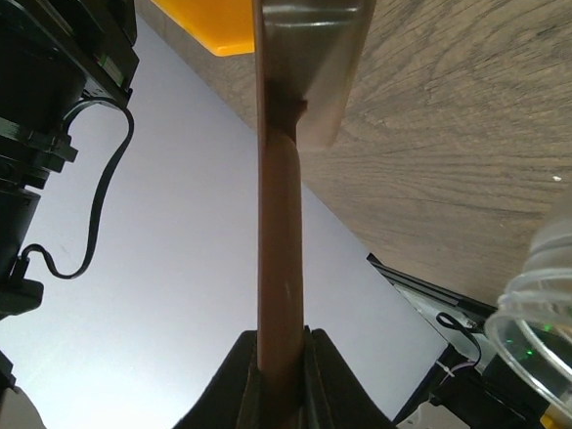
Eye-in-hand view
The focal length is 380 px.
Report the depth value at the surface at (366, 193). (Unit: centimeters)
Depth: 42.5cm.
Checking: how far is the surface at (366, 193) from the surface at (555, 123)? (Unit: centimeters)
The distance is about 25.1cm.
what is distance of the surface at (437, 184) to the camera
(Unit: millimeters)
Depth: 298mm.
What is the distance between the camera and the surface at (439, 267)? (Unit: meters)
Approximately 0.455m.
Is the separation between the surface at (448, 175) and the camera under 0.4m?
yes
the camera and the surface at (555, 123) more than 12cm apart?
yes
